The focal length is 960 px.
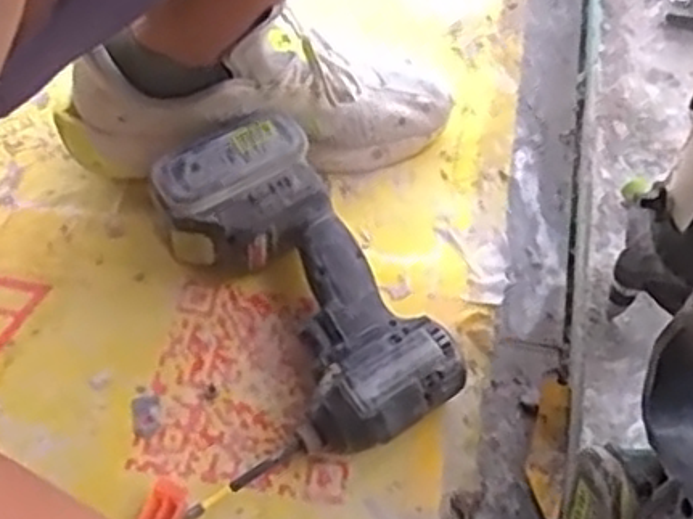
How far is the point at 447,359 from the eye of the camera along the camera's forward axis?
600 millimetres

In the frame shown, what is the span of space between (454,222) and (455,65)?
0.168 meters

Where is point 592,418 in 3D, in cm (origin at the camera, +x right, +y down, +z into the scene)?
(14.6, 9.4, 56.4)

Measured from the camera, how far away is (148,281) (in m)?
0.691

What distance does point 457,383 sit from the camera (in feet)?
2.002

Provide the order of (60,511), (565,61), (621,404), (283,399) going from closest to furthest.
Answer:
(60,511) < (621,404) < (283,399) < (565,61)

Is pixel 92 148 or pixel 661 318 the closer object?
pixel 661 318

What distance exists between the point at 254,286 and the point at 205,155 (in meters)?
0.099

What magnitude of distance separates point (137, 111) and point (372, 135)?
17.1cm

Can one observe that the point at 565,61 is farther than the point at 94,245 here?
Yes

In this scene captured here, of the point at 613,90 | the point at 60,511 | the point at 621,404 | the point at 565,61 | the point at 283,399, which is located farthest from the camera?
the point at 565,61

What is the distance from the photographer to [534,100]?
0.792 metres

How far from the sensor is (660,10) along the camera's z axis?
29.15 inches

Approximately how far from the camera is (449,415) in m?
0.630

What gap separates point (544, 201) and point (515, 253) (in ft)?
0.187

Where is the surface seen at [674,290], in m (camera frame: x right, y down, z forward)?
(0.188, 0.018, 0.541)

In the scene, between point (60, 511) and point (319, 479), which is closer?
point (60, 511)

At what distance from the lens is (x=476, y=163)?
760mm

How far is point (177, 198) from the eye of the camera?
641 mm

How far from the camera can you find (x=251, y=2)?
24.22 inches

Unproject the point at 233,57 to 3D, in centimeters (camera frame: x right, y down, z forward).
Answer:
(-7.5, -13.6, 64.3)

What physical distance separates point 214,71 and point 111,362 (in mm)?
207

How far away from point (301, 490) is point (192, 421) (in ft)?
0.286
